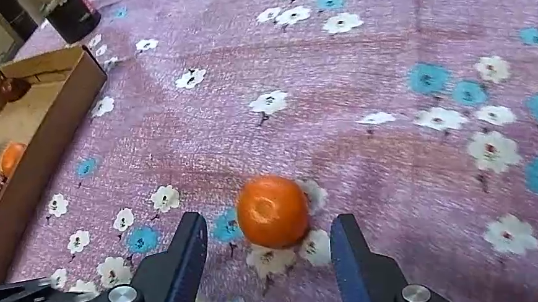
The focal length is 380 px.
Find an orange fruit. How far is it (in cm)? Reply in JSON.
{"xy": [272, 205], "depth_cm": 16.8}
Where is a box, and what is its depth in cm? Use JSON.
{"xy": [44, 119], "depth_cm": 26.7}
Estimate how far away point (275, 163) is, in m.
0.20
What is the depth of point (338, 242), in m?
0.11
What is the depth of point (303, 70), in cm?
24.4
